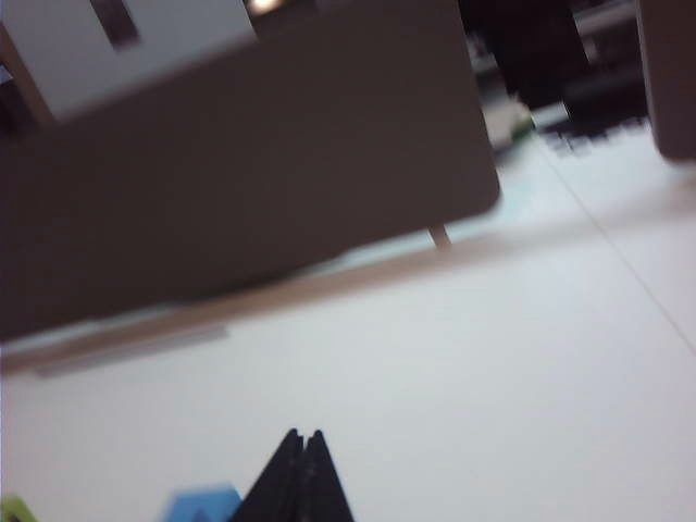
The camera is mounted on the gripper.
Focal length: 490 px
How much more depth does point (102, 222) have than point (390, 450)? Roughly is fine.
42 cm
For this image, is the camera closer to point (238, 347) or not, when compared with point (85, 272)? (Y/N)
Y
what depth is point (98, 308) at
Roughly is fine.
90 cm
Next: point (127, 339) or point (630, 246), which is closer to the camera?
point (630, 246)
